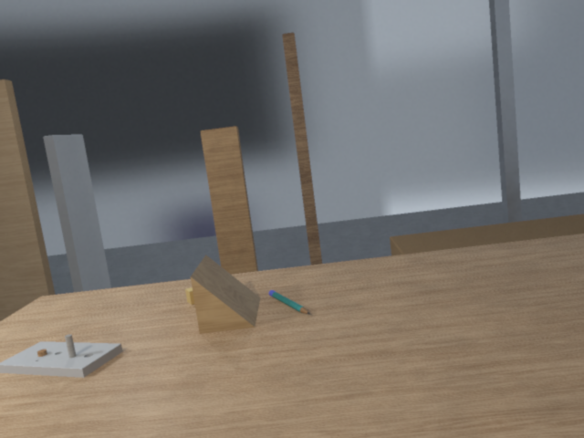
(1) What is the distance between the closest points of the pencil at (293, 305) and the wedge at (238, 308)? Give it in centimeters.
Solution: 1.5 cm.
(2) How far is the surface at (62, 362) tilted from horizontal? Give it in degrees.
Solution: 1 degree.
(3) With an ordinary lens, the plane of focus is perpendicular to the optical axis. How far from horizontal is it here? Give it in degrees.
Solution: 81 degrees.
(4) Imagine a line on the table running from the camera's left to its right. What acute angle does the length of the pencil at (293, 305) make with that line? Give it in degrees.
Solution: 64 degrees.
